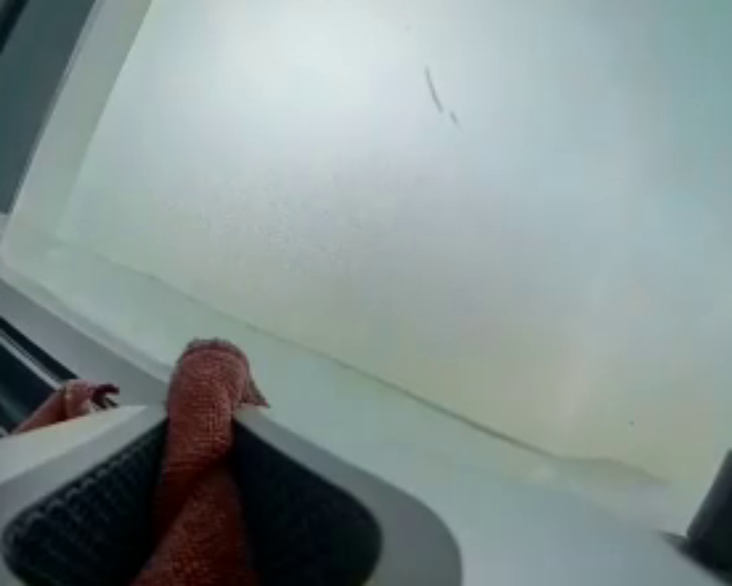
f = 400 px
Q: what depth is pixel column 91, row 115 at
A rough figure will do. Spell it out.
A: One hundred eighty millimetres
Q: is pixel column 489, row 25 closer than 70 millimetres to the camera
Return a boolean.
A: False
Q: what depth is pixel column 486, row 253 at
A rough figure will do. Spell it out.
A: One hundred sixty-seven millimetres
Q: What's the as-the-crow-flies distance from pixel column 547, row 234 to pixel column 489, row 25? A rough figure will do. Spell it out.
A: Ninety-eight millimetres
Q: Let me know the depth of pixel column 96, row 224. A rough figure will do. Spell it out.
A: One hundred seventy-seven millimetres
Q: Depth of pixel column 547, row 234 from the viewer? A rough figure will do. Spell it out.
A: One hundred sixty-six millimetres
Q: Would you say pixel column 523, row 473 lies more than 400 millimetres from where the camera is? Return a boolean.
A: False
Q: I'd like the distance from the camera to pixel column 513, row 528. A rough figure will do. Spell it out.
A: One hundred fifty-nine millimetres
